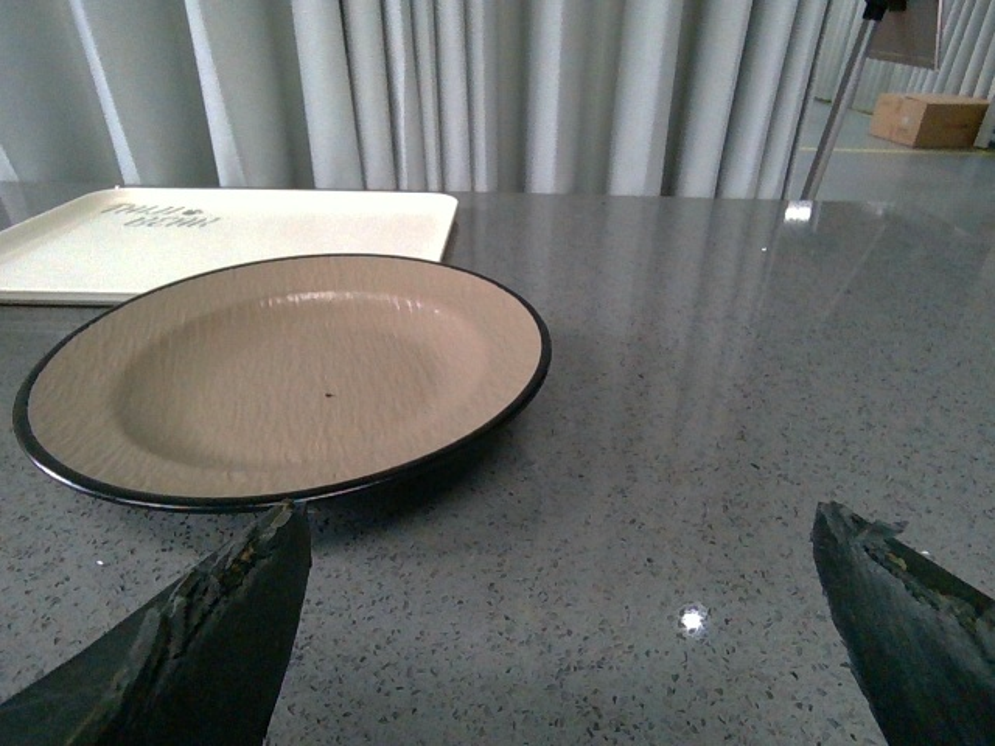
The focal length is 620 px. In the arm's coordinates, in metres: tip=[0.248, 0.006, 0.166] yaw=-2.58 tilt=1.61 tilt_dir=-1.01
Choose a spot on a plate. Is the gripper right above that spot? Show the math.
Plate: pixel (257, 384)
Going straight down, the gripper lands: below the image
Offset right in the image ≈ -0.127 m
Offset up in the image ≈ 0.185 m
Image right, in the arm's axes = (cos(yaw), sin(yaw)) = (cos(-2.58), sin(-2.58)) = (-0.846, -0.533)
Image up, in the arm's axes = (-sin(yaw), cos(yaw)) = (0.533, -0.846)
Move = offset right × image right + offset up × image up = -0.127 × (-0.846, -0.533) + 0.185 × (0.533, -0.846) = (0.206, -0.089) m
New position = tip + move = (0.248, 0.006) + (0.206, -0.089) = (0.454, -0.083) m
Length of the move = √(0.206² + (-0.089)²) = 0.224 m
Lined up (within 0.02 m)? 0.224 ≥ 0.02, so no
